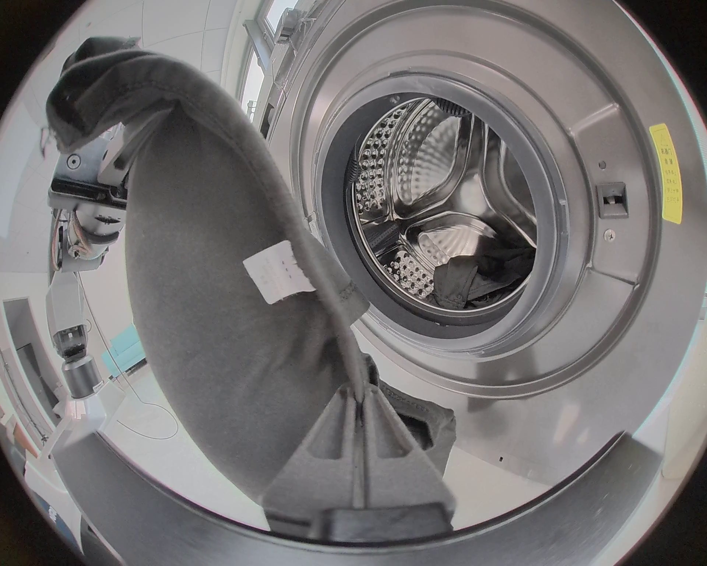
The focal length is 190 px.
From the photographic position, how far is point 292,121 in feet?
0.746

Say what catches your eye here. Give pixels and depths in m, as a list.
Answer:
- drum [411,169]: 0.441 m

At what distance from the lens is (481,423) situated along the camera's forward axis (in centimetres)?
21.3

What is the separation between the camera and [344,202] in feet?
1.044

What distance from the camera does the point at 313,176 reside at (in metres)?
0.266

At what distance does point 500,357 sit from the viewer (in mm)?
160

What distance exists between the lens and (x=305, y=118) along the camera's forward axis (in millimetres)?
210

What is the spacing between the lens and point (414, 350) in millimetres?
283

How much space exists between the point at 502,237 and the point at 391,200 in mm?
318

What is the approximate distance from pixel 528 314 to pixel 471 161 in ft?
1.114

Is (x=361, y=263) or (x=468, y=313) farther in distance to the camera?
(x=361, y=263)

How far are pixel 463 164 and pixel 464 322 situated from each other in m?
0.318

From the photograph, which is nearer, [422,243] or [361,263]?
[361,263]

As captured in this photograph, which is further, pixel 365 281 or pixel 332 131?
pixel 365 281

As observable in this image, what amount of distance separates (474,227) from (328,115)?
1.191 feet

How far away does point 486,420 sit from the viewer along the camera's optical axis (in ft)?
0.664

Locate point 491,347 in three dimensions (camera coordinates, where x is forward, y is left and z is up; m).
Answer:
(0.164, -0.141, -0.066)

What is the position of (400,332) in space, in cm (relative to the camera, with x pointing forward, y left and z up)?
(28.2, -7.1, -7.7)
